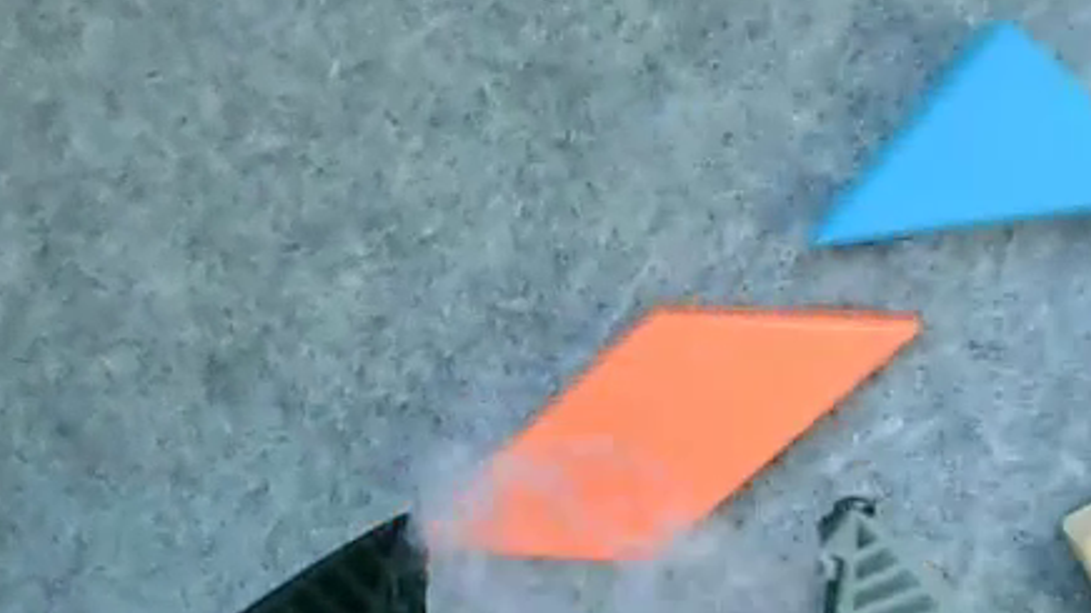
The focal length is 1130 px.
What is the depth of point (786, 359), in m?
0.146
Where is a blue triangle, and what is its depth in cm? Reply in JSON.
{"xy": [1007, 146], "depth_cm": 13.7}
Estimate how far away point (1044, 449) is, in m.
0.153
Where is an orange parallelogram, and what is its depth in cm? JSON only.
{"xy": [694, 416], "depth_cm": 14.9}
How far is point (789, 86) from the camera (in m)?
0.147
